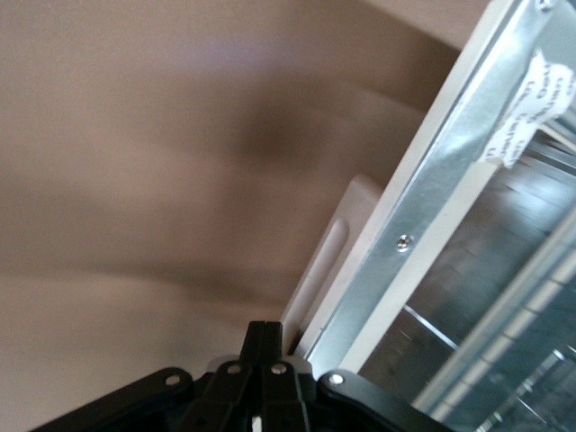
What's the camera's distance to pixel 514,173? Don't use digits.

twenty centimetres

What is the distance between the camera and pixel 366,146? Don't use digits.

eighteen centimetres

Say the depth of pixel 61,282. Don't use digits.

eighteen centimetres

Camera distance of pixel 524,130? Don't use digits.

eleven centimetres

Looking at this photo, is pixel 387,131 farther from the camera than pixel 451,91?

yes

